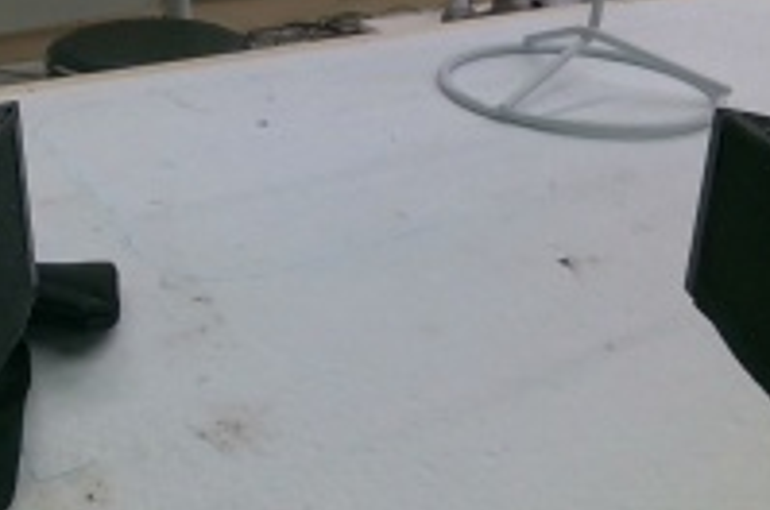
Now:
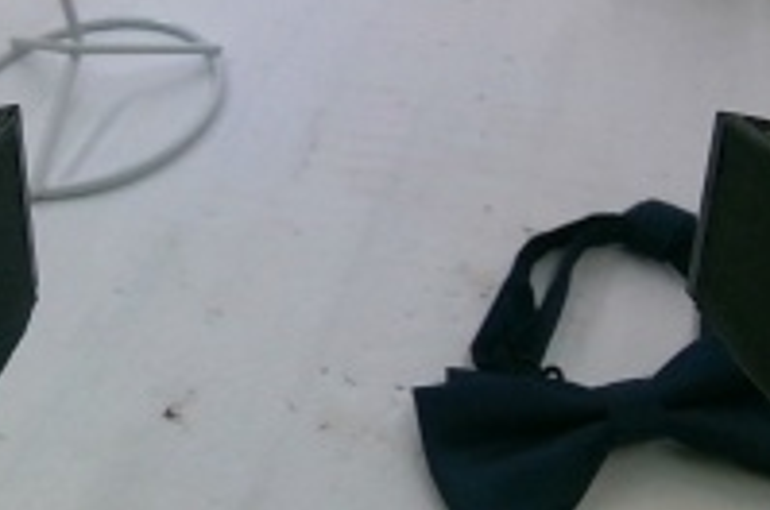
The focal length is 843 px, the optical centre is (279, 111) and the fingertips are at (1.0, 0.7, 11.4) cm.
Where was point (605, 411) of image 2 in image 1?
out of view
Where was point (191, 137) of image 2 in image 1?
[672, 131]
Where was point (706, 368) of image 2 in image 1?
out of view
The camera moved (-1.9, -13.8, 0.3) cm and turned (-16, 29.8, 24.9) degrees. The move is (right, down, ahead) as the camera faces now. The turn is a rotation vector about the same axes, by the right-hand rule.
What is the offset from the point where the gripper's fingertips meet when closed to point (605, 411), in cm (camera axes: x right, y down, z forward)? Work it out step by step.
Same point in image 1: out of view, so can't triangulate
Estimated depth ≈ 23.6 cm
Right of the camera = (x - centre x) × depth / focal length = (605 - 279) × 23.6 / 843 = 9.1 cm
Down from the camera = (y - centre y) × depth / focal length = (411 - 111) × 23.6 / 843 = 8.4 cm
Offset = (right, down, depth) - fingertips = (9.1, 8.4, 23.6) - (1.0, 0.7, 11.4) = (8.1, 7.7, 12.2) cm
If I closed now, would that point be between the fingertips? no
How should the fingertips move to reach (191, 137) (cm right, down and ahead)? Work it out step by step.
Same point in image 1: (672, 131)
Lens distortion: small
Corrected for the turn = (672, 131) rotated by (16, -29.8, -24.9) degrees = (148, -168)
Disparity in y = -168 - 137 = -305 px
Pixels from centre = -168 - 111 = -279 px
Depth = (focal length × move down - pixels from centre × move ahead) / disparity = (843 × (-13.8) - (-279) × 0.3) / (-305) = (-11633.4 - (-83.7)) / (-305) = -11549.7 / (-305) = 37.9 cm
Right of the camera = (x - centre x) × depth / focal length = (191 - 279) × 37.9 / 843 = -4.0 cm
Down from the camera = (y - centre y) × depth / focal length = (137 - 111) × 37.9 / 843 = 1.2 cm
Offset = (right, down, depth) - fingertips = (-4.0, 1.2, 37.9) - (1.0, 0.7, 11.4) = (-5.0, 0.5, 26.5) cm
If I closed now, would that point be between the fingertips? no
